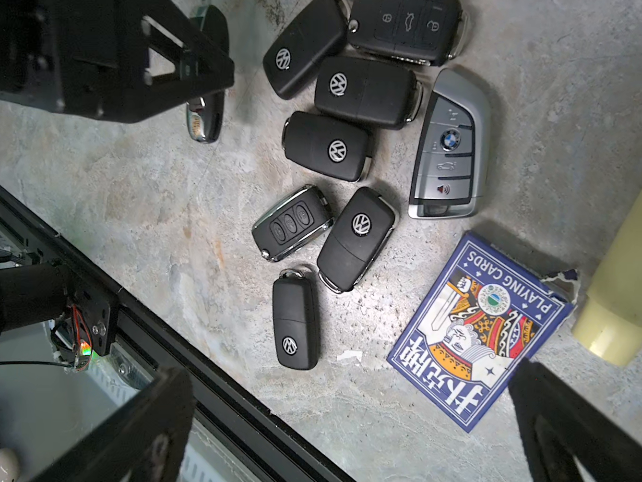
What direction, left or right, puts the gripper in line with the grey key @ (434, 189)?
right

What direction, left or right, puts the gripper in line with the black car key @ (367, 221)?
right

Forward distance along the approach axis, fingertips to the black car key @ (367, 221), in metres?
approximately 0.125 metres

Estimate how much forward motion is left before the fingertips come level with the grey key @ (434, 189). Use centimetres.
approximately 11.7 centimetres

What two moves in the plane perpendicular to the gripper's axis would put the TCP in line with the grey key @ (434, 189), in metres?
0.049 metres to the right; 0.031 metres up

